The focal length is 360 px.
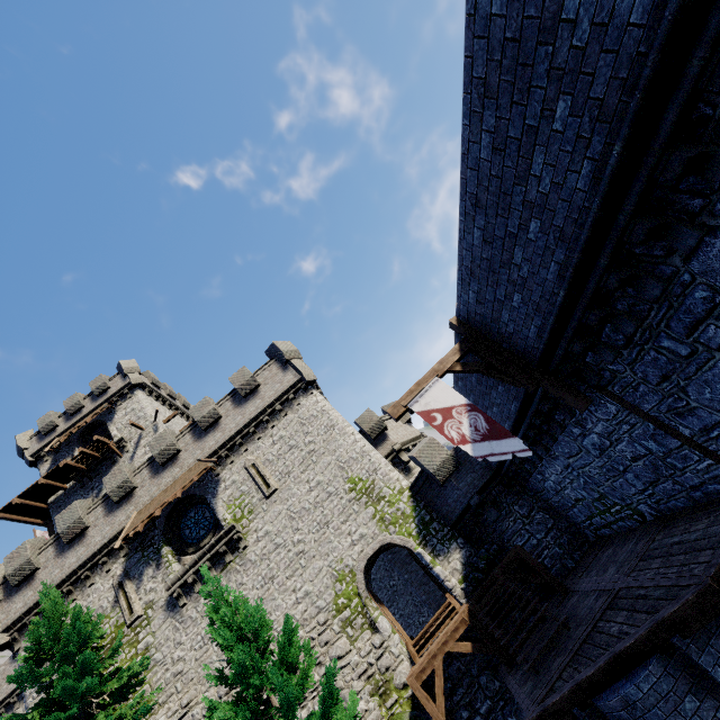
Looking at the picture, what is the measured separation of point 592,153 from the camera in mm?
4891

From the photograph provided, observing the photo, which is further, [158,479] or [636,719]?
[158,479]

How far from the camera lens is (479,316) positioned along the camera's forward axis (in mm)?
9422

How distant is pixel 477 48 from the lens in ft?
16.8

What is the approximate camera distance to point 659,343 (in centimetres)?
658

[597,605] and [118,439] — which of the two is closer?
[597,605]

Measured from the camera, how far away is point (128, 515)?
20047 mm

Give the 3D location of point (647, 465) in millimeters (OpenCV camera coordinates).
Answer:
(7217, 2641, 9039)

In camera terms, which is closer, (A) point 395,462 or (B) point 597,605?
(B) point 597,605

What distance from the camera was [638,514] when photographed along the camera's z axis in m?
10.9

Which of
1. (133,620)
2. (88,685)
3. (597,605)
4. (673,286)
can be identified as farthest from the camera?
(133,620)

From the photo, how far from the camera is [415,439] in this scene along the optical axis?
2562 cm

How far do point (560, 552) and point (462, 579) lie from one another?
4.20m

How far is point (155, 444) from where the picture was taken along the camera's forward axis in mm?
21578

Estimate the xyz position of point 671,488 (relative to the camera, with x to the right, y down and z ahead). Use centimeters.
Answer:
(774, 320, 895)

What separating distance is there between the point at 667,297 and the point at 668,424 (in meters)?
3.36

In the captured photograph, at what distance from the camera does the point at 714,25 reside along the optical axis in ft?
11.2

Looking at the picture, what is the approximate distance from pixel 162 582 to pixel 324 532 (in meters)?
8.63

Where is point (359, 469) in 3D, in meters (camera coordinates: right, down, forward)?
(-0.03, 5.87, 19.25)

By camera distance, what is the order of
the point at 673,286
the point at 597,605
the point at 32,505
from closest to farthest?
1. the point at 673,286
2. the point at 597,605
3. the point at 32,505

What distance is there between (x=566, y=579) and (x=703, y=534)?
8492 millimetres

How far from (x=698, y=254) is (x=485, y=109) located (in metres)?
3.79

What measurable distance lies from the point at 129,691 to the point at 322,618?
8033 millimetres
